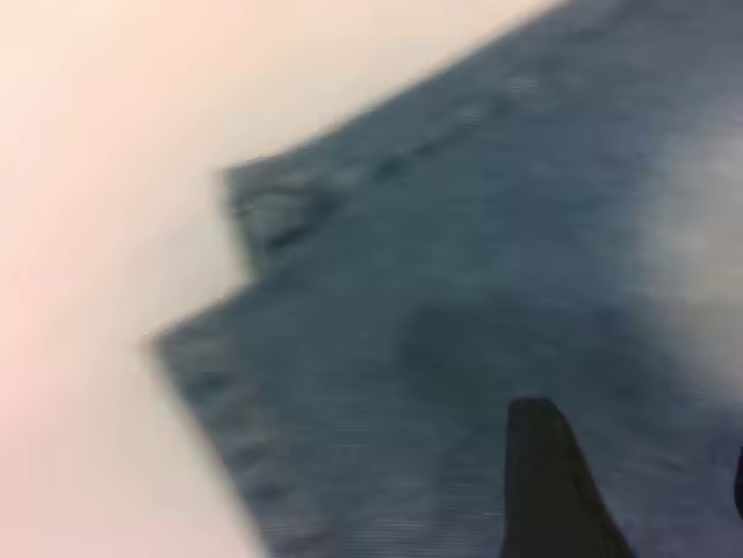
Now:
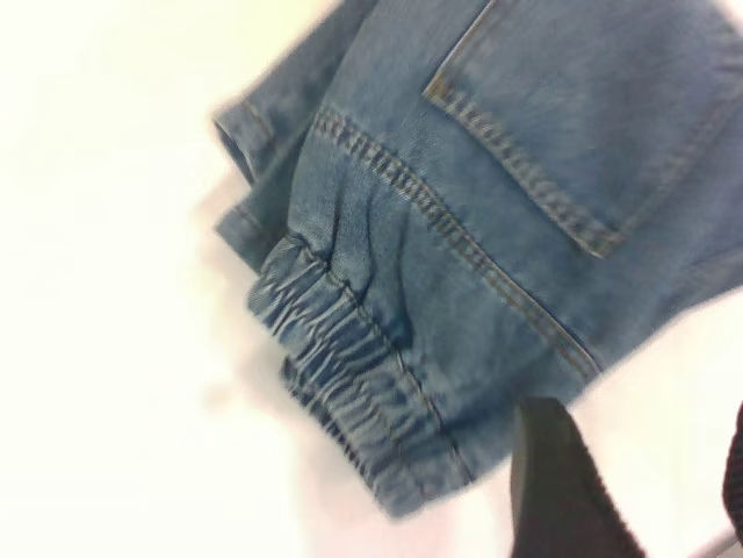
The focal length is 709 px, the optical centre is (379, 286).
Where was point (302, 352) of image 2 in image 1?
out of view
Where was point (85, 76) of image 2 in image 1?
out of view
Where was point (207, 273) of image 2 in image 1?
out of view
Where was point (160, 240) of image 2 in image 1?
out of view
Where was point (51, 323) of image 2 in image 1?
out of view
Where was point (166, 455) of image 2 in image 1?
out of view
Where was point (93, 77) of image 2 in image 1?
out of view
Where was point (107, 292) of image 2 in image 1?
out of view
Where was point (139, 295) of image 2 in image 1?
out of view
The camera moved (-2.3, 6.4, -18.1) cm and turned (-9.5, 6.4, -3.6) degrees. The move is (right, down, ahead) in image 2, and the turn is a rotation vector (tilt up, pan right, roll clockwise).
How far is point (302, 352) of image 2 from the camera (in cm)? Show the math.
Same point in image 1: out of view, so can't triangulate
Estimated depth ≈ 32.3 cm
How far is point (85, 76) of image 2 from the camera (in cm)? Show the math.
Same point in image 1: out of view, so can't triangulate
Estimated depth ≈ 35.6 cm
